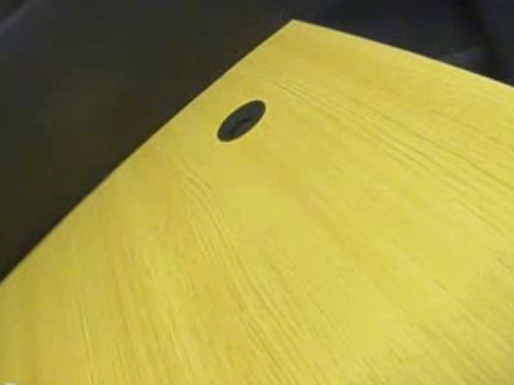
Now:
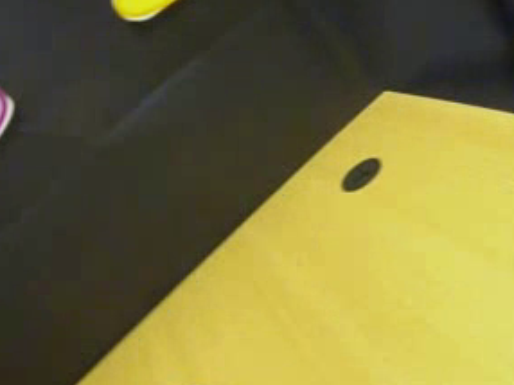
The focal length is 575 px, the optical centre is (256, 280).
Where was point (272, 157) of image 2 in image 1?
[144, 98]
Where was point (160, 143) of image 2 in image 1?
[6, 85]
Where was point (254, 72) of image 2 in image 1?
[122, 0]
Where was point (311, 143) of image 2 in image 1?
[198, 78]
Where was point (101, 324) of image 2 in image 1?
out of view
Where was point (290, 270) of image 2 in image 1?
[140, 237]
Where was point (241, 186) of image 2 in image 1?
[106, 131]
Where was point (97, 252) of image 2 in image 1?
out of view
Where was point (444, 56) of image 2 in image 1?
out of view
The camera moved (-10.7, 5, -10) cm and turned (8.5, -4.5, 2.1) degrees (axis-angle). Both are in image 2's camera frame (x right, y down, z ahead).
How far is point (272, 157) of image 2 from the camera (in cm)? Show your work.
Same point in image 1: (144, 98)
Lens distortion: too large to triangulate
Depth by eye ≈ 76.2 cm
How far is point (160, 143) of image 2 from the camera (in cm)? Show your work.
Same point in image 1: (6, 85)
Lens distortion: too large to triangulate
Depth by eye ≈ 67.0 cm
